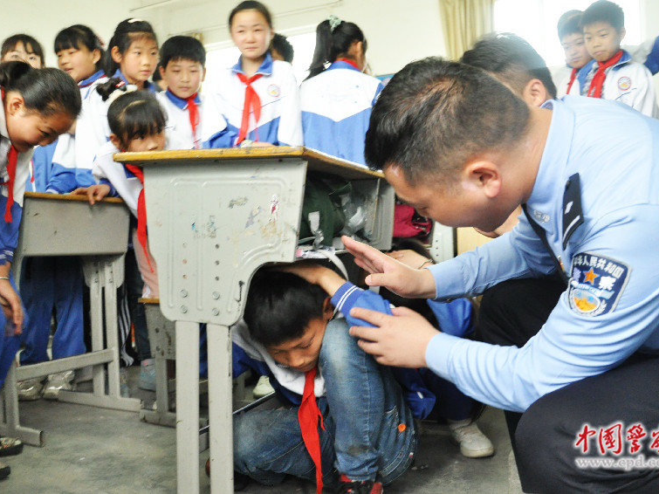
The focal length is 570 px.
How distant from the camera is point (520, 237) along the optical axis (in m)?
1.30

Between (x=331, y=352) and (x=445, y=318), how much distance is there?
0.42 m

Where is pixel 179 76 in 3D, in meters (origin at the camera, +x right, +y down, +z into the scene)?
(-0.71, -0.81, 2.68)

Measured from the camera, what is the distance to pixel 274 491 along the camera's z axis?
4.59ft

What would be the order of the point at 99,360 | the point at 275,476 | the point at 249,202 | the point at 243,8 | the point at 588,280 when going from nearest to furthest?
1. the point at 588,280
2. the point at 249,202
3. the point at 275,476
4. the point at 99,360
5. the point at 243,8

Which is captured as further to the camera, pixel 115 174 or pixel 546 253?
pixel 115 174

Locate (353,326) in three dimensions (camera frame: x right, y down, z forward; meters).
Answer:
(0.05, 0.16, 1.13)

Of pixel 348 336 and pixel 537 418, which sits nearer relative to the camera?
pixel 537 418

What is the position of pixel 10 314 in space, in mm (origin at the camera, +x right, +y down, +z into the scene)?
(-939, 199, 1630)

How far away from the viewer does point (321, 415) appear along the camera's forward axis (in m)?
1.37

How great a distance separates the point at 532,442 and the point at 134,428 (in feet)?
4.61

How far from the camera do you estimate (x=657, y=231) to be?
2.46 feet

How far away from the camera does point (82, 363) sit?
2.03m

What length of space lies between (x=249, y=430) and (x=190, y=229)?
1.69 ft

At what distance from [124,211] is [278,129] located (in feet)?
2.45

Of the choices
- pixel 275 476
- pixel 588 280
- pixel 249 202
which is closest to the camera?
pixel 588 280

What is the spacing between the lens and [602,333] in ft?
2.60

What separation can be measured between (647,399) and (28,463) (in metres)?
1.53

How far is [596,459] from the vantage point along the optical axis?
83 cm

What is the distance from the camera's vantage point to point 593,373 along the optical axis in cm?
85

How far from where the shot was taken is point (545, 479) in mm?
870

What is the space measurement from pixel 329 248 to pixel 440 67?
1.95 ft
